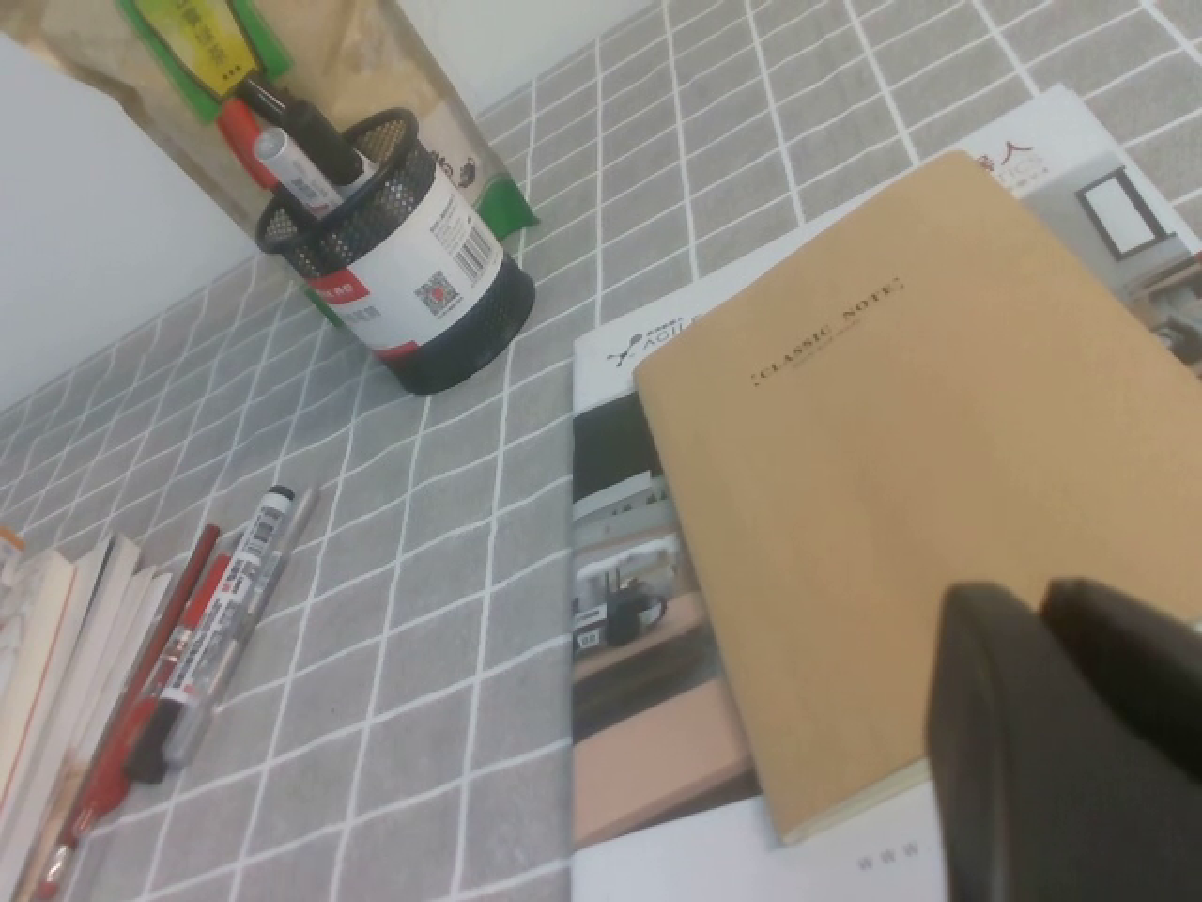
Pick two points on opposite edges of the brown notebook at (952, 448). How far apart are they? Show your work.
Physical size ≈ 14.1 cm
Endpoints: (699, 581), (1159, 341)
Size in pixels = √((1159 − 699)² + (581 − 341)²) = 519 px
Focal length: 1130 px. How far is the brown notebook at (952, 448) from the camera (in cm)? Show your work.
Distance = focal length × physical size / size in pixels = 1130 × 14.1 / 519 = 30.7 cm
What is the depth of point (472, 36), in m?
0.710
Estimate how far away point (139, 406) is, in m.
0.728
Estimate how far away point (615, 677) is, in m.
0.342
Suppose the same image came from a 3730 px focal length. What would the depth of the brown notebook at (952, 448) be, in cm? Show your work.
Distance = focal length × physical size / size in pixels = 3730 × 14.1 / 519 = 101.3 cm
